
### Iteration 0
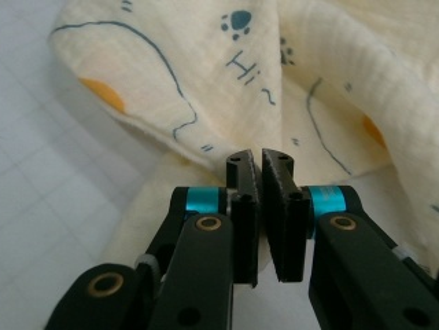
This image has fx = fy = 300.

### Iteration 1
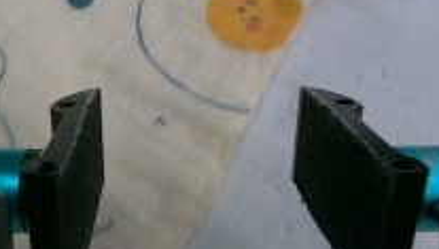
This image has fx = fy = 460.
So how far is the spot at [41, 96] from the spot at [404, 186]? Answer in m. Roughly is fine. 0.11
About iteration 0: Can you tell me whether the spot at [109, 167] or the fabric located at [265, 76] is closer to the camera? fabric located at [265, 76]
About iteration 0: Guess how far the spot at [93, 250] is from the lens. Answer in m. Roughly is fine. 0.11
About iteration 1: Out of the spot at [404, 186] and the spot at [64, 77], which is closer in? spot at [404, 186]
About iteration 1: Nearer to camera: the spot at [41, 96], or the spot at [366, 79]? spot at [41, 96]
